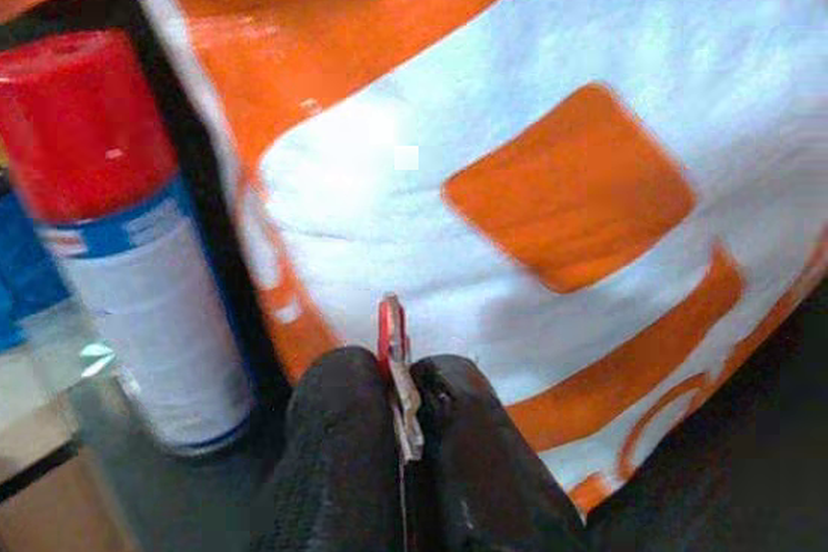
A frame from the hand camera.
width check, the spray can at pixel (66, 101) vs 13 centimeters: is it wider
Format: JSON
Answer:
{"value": false}
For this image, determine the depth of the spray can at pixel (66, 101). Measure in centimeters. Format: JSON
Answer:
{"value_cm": 21}
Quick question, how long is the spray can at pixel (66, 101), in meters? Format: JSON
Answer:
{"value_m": 0.19}
